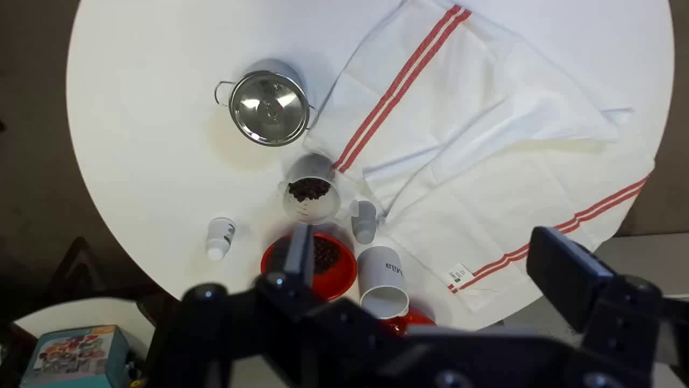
The mug at (380,269): more than 13 in from the lens or not?
Answer:
yep
How much distance lies between the surface at (203,306) and the surface at (303,287), point to point? Answer in a sentence.
Answer:
My estimate is 1 in.
quick q: the round white table at (145,108) under 50 in from the cam?
Answer:
yep
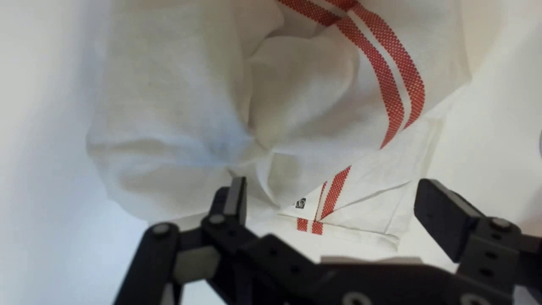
The surface at (94,82): more than 5 in from the lens or not?
Answer:
yep
How much distance lies between the surface at (360,285) and the surface at (174,81), point to point? Answer in a sentence.
Answer:
My estimate is 5 in.
quick q: the towel at (178,93) under 4.9 in from the cam?
Answer:
nope
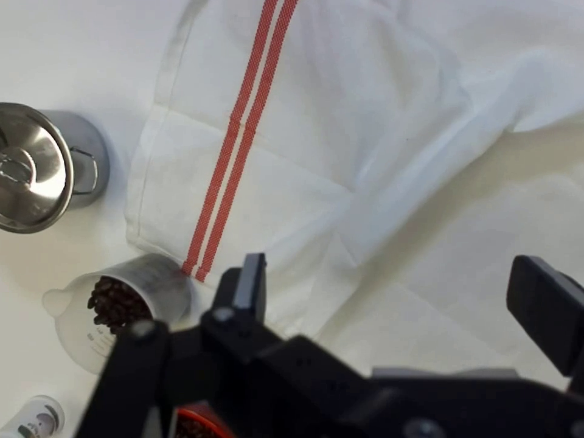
The measuring cup at (161,286): more than 6 in from the lens or not?
Answer:
yep
How much distance lies between the surface at (583,59) and the measuring cup at (161,286), point to point? Answer in a sentence.
Answer:
My estimate is 14 in.
quick q: the surface at (549,184) under 30 in from the cam?
Answer:
yep
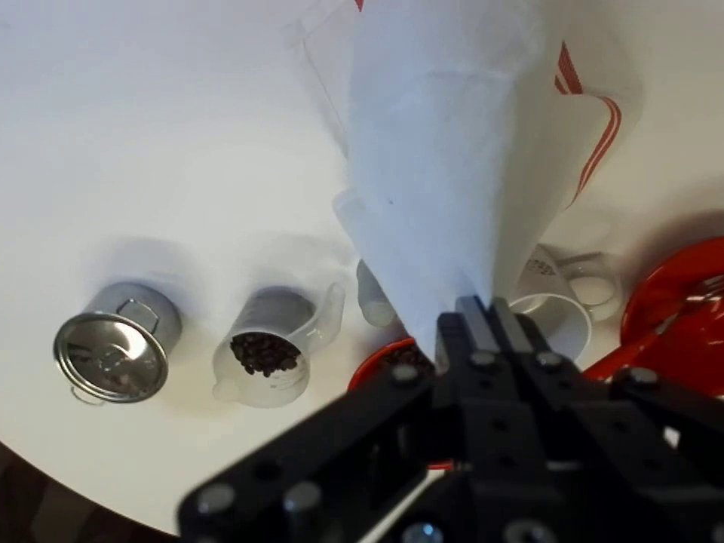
The round tabletop at (47,188): more than 9 in from the lens or not?
Answer:
yep
How much distance lies between the surface at (240,521) and the measuring jug at (275,314), point to point? Answer in a sentence.
Answer:
My estimate is 16 in.
quick q: the red-striped towel at (437,158) under 16 in from the cam?
Answer:
yep
